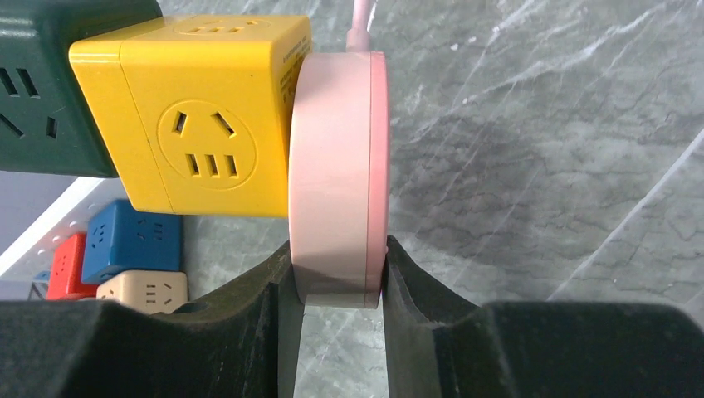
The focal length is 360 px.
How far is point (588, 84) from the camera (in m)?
0.17
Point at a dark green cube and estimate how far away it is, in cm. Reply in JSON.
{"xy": [52, 144], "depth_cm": 11.4}
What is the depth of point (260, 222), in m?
0.29
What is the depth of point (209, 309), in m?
0.07
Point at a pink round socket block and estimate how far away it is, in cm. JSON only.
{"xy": [338, 157], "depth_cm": 9.9}
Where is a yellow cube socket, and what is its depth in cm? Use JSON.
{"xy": [187, 78], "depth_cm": 9.7}
